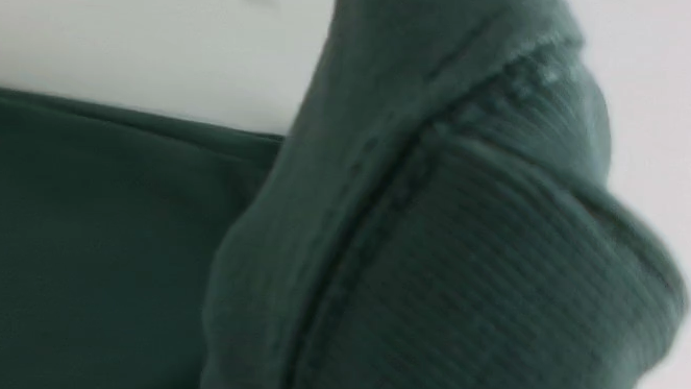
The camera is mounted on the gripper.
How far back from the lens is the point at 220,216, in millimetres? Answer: The camera is 371mm from the point at 220,216.
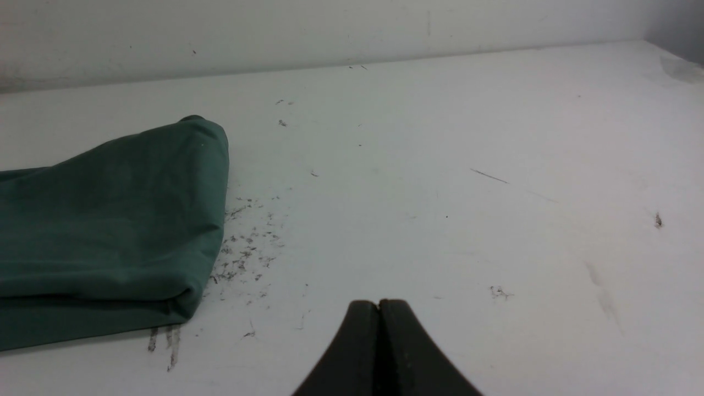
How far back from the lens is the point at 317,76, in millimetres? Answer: The camera is 712mm from the point at 317,76.
